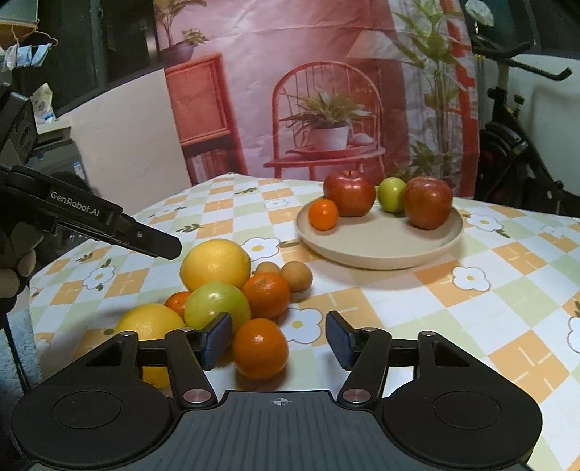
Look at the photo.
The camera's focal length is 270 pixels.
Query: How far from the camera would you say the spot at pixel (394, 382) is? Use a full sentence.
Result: In camera coordinates, the spot at pixel (394, 382) has a depth of 138 mm.
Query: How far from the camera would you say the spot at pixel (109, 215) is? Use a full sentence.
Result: In camera coordinates, the spot at pixel (109, 215) has a depth of 141 mm.
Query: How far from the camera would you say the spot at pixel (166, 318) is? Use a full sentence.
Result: In camera coordinates, the spot at pixel (166, 318) has a depth of 165 mm.
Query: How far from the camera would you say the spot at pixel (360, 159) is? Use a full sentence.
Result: In camera coordinates, the spot at pixel (360, 159) has a depth of 933 mm.
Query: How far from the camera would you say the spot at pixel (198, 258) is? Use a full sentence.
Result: In camera coordinates, the spot at pixel (198, 258) has a depth of 216 mm.
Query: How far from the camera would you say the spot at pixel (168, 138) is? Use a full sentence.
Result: In camera coordinates, the spot at pixel (168, 138) has a depth of 1101 mm.
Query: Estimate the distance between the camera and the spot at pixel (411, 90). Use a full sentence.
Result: The photo places the spot at pixel (411, 90) at a depth of 800 mm.
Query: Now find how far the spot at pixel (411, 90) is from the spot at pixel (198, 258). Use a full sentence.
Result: Between the spot at pixel (198, 258) and the spot at pixel (411, 90), the distance is 1031 mm.
